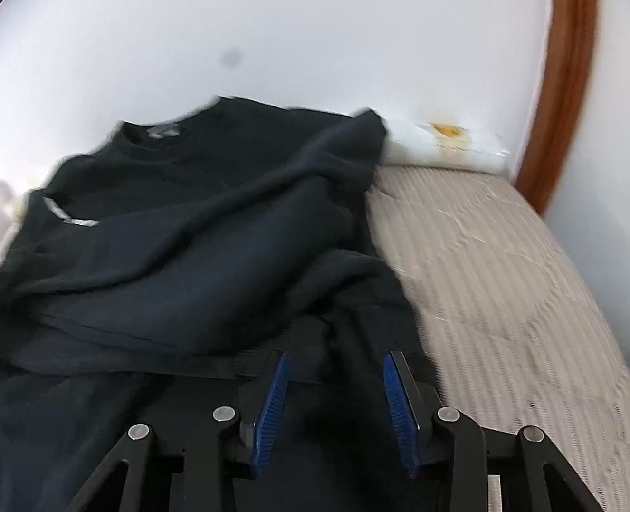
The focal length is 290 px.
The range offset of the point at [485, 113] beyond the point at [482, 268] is 132 mm.
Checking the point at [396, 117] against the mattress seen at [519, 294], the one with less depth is the mattress seen at [519, 294].
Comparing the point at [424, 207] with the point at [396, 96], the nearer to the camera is the point at [424, 207].
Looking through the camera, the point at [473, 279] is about 210 mm away.
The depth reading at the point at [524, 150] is 381 mm.
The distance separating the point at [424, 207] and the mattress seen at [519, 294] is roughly 129 mm.
